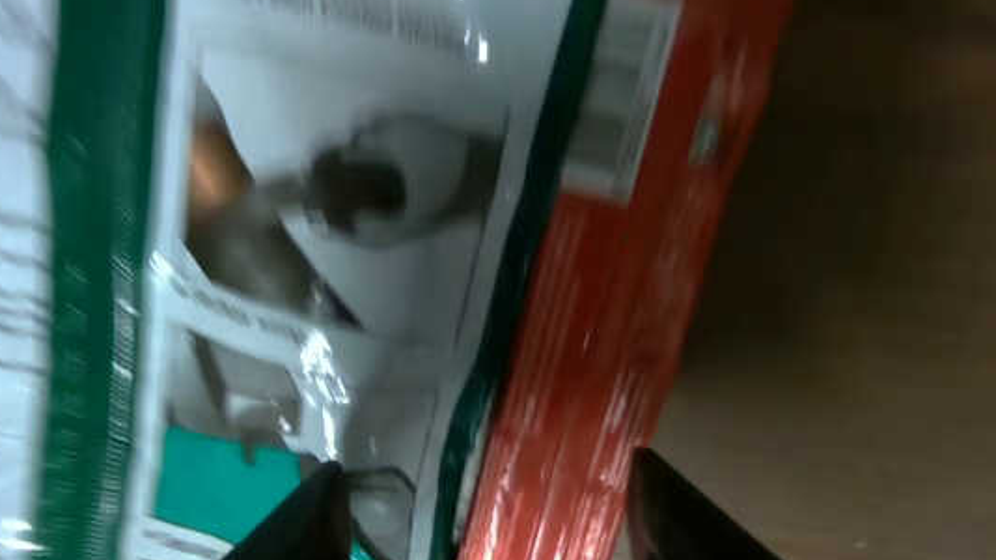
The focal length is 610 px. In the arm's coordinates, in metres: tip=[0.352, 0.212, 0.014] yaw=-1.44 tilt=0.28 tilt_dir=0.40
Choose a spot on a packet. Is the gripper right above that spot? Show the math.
Packet: at (696, 14)
Spot straight below the gripper: (479, 472)
Gap right in the image: about 0.032 m
Gap up in the image: about 0.076 m
Image right, in the arm's axes = (cos(yaw), sin(yaw)) = (cos(-1.44), sin(-1.44)) = (0.130, -0.991)
Image up, in the arm's axes = (-sin(yaw), cos(yaw)) = (0.991, 0.130)
Move = gap right * image right + gap up * image up = 0.032 * (0.130, -0.991) + 0.076 * (0.991, 0.130) = (0.079, -0.022) m
Goal = tip + move = (0.352, 0.212) + (0.079, -0.022) = (0.431, 0.190) m
Distance to move = sqrt(0.079^2 + (-0.022)^2) = 0.082 m
Lined up (within 0.02 m)? 0.082 >= 0.02, so no
